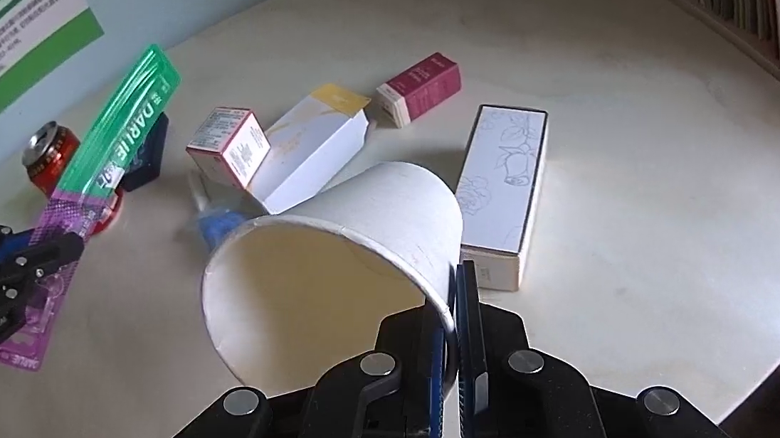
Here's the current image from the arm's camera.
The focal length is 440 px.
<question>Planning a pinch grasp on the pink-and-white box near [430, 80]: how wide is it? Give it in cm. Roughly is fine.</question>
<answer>Approximately 4cm.</answer>
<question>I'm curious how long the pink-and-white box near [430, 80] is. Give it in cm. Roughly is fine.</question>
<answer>Approximately 7cm.</answer>
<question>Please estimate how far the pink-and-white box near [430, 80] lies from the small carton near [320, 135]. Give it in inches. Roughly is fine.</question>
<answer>Approximately 4in.</answer>
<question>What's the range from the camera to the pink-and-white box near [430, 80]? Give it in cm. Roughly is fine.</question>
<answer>Approximately 35cm.</answer>
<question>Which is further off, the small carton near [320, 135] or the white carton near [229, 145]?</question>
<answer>The small carton.</answer>
